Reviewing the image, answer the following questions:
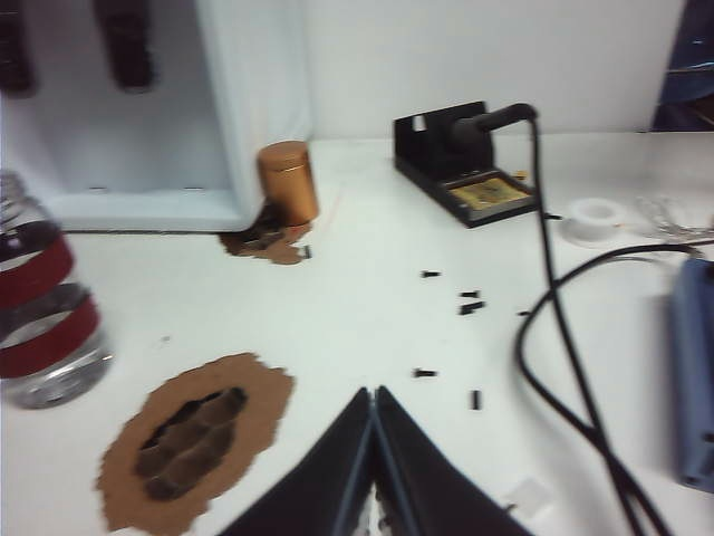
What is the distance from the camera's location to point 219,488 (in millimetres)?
256

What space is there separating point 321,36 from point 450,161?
236mm

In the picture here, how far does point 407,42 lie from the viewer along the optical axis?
0.615 metres

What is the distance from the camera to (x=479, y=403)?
0.962ft

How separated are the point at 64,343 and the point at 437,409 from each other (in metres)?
0.217

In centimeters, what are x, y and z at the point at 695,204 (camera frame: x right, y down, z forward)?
(31.6, -5.9, 48.5)

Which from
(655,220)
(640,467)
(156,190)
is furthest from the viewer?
(156,190)

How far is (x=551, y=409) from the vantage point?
28.8cm

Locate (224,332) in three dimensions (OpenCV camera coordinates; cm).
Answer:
(-9.8, 4.6, 35.9)

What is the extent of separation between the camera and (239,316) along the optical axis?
0.373 metres

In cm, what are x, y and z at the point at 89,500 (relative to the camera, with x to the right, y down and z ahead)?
(-13.7, 11.7, 25.6)

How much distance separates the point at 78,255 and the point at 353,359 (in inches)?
11.52

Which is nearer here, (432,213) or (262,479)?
(262,479)

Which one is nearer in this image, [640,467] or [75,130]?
[640,467]

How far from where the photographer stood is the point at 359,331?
0.353 meters

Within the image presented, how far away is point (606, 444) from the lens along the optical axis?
0.231 metres

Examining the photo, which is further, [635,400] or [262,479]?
[635,400]

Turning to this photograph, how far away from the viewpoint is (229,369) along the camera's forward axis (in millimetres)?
328

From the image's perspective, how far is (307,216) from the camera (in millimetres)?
486

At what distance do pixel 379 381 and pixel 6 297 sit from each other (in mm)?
207

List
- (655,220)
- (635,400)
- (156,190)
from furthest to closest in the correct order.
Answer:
(156,190)
(655,220)
(635,400)

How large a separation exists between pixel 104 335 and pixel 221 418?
4.12 inches

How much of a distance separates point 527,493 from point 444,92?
1.705 ft
